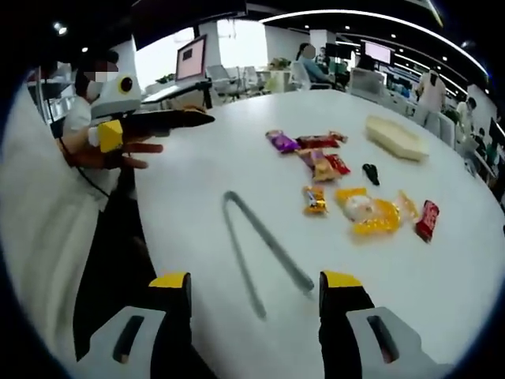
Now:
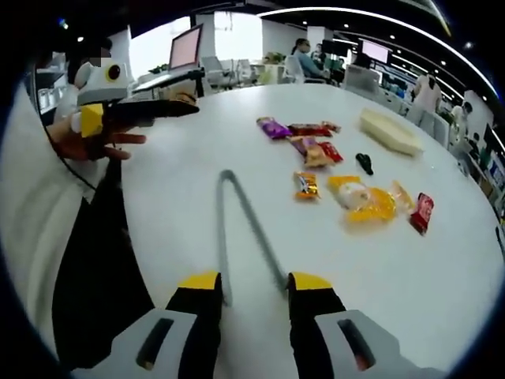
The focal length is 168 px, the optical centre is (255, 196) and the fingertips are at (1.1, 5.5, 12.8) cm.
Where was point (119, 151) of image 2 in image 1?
[135, 160]
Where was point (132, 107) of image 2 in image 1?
[147, 118]
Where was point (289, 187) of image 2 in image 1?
[299, 202]
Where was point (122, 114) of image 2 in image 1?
[137, 125]
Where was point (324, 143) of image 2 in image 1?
[332, 155]
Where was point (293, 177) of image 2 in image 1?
[303, 191]
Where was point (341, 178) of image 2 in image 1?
[347, 191]
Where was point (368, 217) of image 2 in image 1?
[373, 229]
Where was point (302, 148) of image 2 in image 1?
[310, 161]
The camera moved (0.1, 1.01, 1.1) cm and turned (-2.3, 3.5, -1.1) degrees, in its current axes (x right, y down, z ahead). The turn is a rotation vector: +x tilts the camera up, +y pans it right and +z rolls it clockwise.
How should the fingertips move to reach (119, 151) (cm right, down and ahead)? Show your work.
Same point in image 1: (135, 160)
Lens distortion: too large to triangulate
Depth by eye ≈ 19.1 cm
Right of the camera ≈ -21.4 cm
Down from the camera ≈ -7.1 cm
From the fingertips = (right, down, depth) - fingertips = (-21.4, -7.1, 19.1) - (1.1, 5.5, 12.8) = (-22.5, -12.6, 6.3) cm
Would the fingertips close on that exact spot? no
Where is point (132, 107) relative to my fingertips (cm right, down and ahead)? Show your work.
Same point in image 1: (147, 118)
Lens distortion: too large to triangulate
Depth by eye ≈ 16.3 cm
Right of the camera ≈ -17.3 cm
Down from the camera ≈ -12.5 cm
From the fingertips = (right, down, depth) - fingertips = (-17.3, -12.5, 16.3) - (1.1, 5.5, 12.8) = (-18.4, -18.0, 3.5) cm
Would the fingertips close on that exact spot? no
